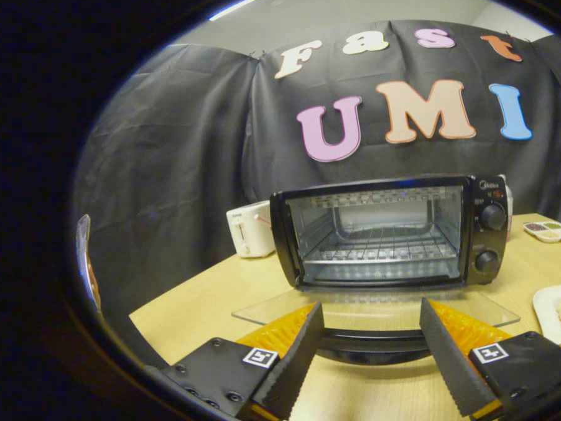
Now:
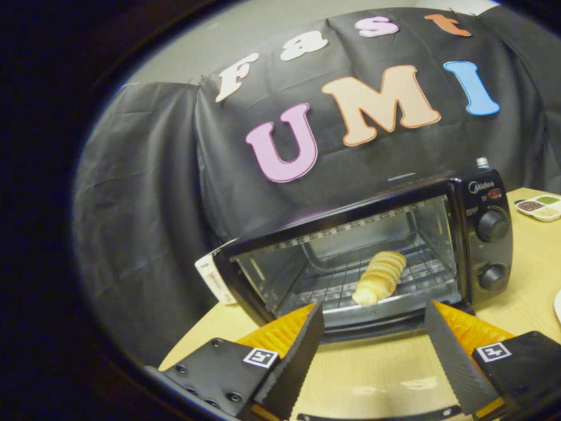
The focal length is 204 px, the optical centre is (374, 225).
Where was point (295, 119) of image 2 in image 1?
[346, 109]
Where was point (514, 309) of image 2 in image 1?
[499, 297]
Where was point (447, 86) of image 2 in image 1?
[488, 107]
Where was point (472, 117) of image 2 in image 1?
[504, 139]
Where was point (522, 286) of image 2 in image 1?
[510, 282]
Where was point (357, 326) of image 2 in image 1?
[368, 281]
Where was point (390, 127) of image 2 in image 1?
[429, 134]
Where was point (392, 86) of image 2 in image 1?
[439, 97]
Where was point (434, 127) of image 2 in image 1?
[468, 142]
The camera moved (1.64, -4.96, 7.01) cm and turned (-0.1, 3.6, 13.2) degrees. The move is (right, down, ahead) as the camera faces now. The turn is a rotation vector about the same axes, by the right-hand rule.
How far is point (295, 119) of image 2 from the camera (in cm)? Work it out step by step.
In image 1: (346, 109)
Lens distortion: too large to triangulate
Estimated depth ~ 60.2 cm
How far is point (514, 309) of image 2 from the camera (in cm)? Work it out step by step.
In image 1: (499, 297)
Lens distortion: too large to triangulate
Estimated depth ~ 21.0 cm
